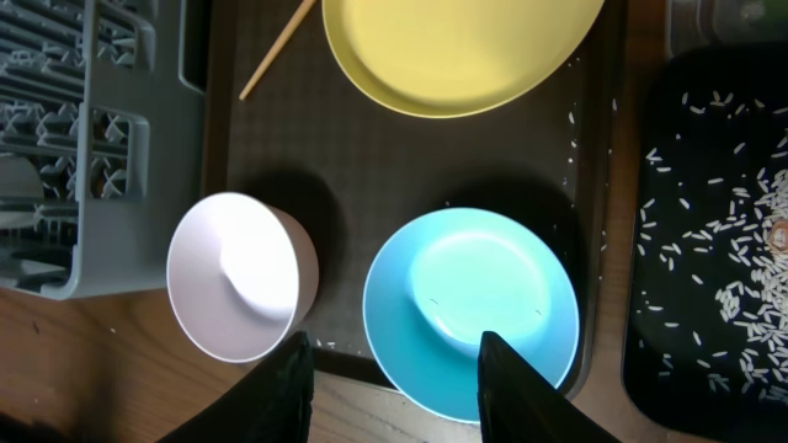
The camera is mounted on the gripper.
Prompt: Please estimate the fingertips' distance from the yellow plate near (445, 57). Report lengths in cm.
Response: 23.0

Prompt: How much more forward travel do the fingers need to be level with the black tray near (357, 165) (cm)?
Response: 21.3

Prompt: Estimate how much forward motion is left before the fingertips come level with the light blue bowl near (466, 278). Report lengths in cm.
Response: 15.3

Prompt: hmm, the black tray near (357, 165)... left of my hand or right?
Response: left

